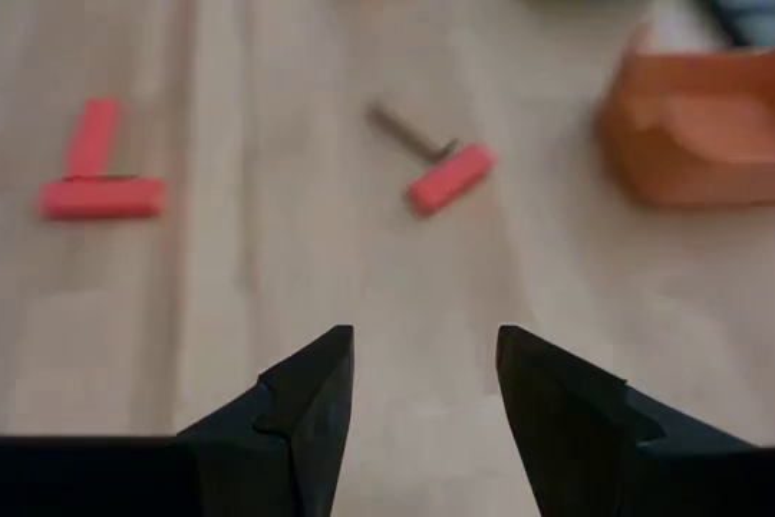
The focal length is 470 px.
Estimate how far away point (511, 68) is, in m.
0.44
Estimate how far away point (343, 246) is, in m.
0.33
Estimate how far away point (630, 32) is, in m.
0.48
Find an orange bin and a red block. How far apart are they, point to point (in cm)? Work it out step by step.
Orange bin: pixel (719, 122), depth: about 42.9 cm
Red block: pixel (451, 178), depth: about 35.1 cm
Offset in the image plane: about 27.1 cm
Depth offset = 42.9 - 35.1 = 7.8 cm
Distance = sqrt(offset in the image plane^2 + depth offset^2) = sqrt(27.1^2 + 7.8^2) = 28.2 cm
